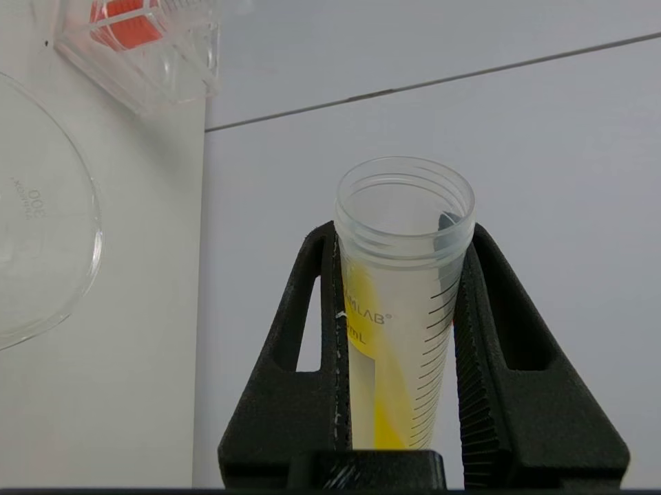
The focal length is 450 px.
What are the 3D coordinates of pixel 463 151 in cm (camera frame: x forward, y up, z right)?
(38.8, 8.4, 11.7)

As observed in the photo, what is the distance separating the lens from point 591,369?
315 millimetres

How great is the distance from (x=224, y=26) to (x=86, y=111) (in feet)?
0.822

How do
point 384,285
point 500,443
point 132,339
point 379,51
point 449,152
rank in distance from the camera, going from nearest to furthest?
point 500,443 → point 384,285 → point 132,339 → point 449,152 → point 379,51

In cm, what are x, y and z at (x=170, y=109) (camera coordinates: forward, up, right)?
(41.7, 12.5, -14.5)

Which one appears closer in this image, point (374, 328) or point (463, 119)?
point (374, 328)

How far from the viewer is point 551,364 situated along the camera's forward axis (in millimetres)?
78

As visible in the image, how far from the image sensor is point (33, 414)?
243mm

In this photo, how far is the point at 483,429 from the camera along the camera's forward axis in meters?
0.076

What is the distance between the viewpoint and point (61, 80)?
298mm

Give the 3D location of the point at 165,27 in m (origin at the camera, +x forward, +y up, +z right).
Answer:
(0.299, 0.143, -0.107)

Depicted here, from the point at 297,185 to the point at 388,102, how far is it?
11.6 centimetres

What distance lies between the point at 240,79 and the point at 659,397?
469 millimetres

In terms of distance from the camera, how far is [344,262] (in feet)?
0.372

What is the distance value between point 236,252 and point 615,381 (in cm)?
33.0

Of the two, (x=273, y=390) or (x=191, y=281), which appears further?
(x=191, y=281)

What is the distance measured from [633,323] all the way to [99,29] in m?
0.418

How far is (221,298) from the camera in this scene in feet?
1.373

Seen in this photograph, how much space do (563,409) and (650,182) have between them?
13.71 inches

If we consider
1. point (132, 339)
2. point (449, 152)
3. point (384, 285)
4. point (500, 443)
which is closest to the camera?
point (500, 443)

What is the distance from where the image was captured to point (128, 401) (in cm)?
30.9

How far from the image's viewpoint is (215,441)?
38.2 cm

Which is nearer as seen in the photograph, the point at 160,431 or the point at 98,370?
the point at 98,370
